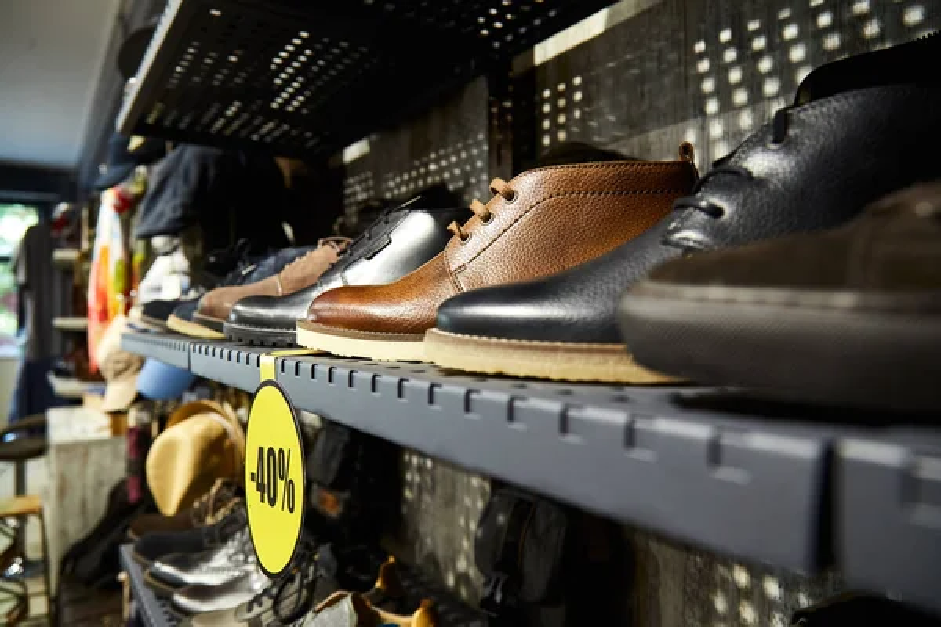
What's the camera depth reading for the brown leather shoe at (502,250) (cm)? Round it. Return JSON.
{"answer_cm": 63}
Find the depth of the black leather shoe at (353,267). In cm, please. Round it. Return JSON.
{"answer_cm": 79}
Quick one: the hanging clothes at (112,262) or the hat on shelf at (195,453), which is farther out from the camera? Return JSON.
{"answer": "hanging clothes"}
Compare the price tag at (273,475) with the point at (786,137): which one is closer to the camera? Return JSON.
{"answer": "point at (786,137)"}
